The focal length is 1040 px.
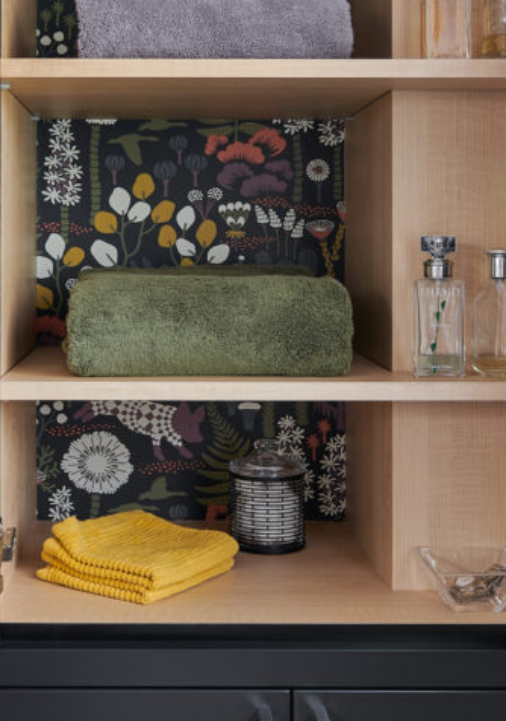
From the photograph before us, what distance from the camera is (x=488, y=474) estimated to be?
1417 mm

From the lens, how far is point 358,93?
1.37 metres

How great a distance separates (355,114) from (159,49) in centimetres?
43

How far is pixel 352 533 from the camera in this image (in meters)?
1.67

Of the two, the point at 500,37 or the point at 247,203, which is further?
the point at 247,203

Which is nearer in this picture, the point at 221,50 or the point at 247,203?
the point at 221,50

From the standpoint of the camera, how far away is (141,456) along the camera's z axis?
1.68m

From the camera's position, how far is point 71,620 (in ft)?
4.17

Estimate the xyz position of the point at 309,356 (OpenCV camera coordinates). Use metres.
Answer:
(0.07, -0.01, 1.34)

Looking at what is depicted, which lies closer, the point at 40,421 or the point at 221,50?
the point at 221,50

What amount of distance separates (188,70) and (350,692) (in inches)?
29.3

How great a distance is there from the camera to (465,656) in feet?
4.16

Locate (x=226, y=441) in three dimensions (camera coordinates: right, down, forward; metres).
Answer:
(-0.04, 0.13, 1.69)

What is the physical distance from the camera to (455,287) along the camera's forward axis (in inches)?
53.0

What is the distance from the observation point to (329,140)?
65.4 inches

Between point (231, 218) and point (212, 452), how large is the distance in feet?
1.22

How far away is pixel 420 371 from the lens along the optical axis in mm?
1342

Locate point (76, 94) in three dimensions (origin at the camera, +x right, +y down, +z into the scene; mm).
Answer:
(-234, -352, 1344)

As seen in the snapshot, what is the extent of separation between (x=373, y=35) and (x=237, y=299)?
0.43 m

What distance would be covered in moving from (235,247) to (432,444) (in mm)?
459

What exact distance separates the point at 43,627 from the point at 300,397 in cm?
41
